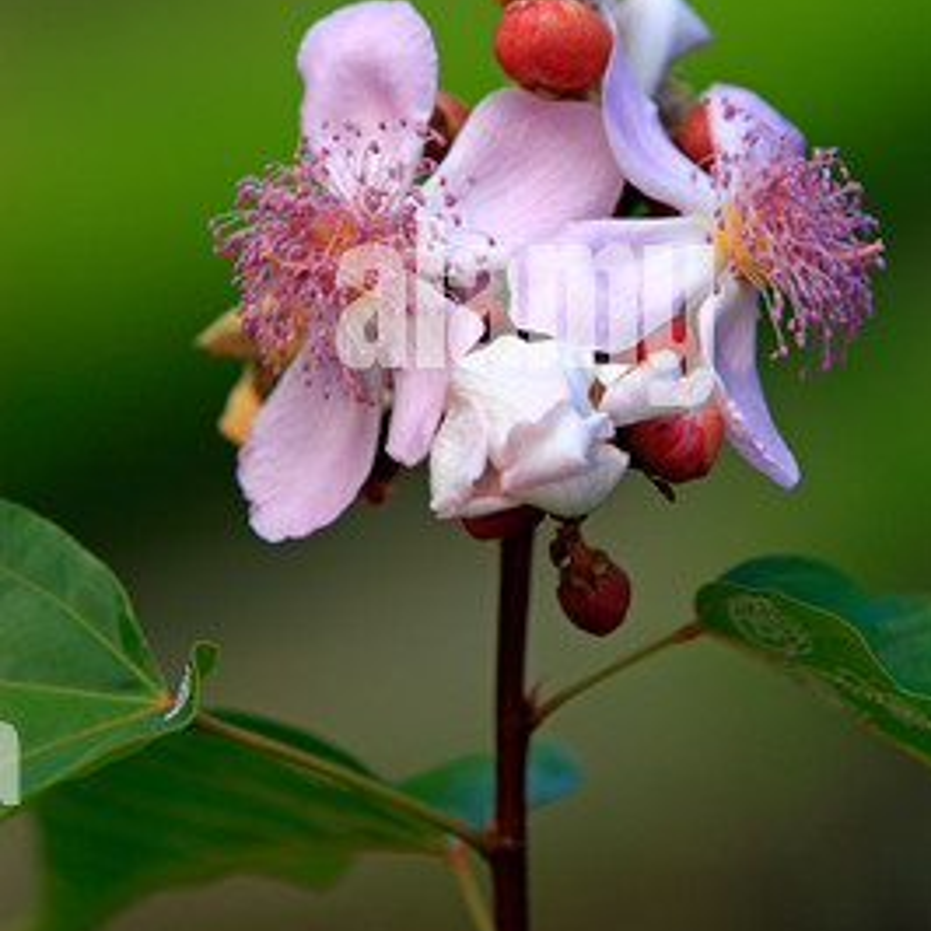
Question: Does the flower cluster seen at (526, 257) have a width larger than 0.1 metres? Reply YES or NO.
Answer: NO

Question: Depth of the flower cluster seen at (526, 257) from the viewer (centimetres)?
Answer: approximately 23.7 centimetres

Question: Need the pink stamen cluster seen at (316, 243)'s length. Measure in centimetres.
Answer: approximately 2.4 centimetres

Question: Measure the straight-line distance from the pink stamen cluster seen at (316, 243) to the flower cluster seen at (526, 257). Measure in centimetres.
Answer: approximately 2.2 centimetres

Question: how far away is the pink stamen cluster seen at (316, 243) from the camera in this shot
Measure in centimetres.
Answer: approximately 24.7 centimetres

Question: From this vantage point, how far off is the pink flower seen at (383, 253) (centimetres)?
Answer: approximately 24.2 centimetres

